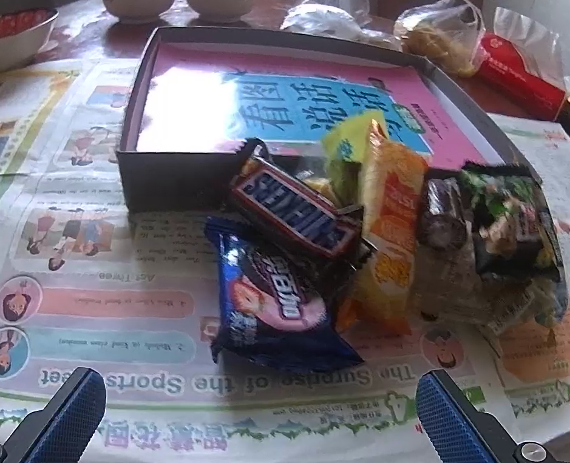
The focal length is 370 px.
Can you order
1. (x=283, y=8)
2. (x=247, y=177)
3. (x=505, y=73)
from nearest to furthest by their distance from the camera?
(x=247, y=177)
(x=505, y=73)
(x=283, y=8)

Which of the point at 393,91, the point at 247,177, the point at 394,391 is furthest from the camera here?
the point at 393,91

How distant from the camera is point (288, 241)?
162mm

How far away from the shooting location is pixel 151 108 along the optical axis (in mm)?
255

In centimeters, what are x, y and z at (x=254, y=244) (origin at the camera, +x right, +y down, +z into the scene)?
(-1.4, 0.6, 16.9)

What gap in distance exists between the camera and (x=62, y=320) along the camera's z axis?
14.6cm

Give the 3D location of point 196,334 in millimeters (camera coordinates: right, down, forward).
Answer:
(-39, 45, 157)

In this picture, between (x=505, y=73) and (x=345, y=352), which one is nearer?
(x=345, y=352)

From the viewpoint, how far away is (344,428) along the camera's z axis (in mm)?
137

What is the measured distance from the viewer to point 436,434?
0.089 metres

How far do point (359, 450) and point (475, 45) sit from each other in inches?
23.02

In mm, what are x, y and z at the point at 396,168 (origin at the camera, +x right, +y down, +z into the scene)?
(54, -31, 174)

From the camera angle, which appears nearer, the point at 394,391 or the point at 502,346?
the point at 394,391

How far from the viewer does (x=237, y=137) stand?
25.0cm

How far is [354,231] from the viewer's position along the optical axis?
0.497 ft

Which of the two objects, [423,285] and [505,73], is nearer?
[423,285]

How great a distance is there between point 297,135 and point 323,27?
0.845 feet

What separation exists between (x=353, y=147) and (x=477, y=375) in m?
0.133

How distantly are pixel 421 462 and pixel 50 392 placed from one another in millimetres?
159

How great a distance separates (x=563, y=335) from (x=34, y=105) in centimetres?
44.8

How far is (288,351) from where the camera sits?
0.142 m

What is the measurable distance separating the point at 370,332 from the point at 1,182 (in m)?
0.244

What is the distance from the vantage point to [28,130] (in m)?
0.235
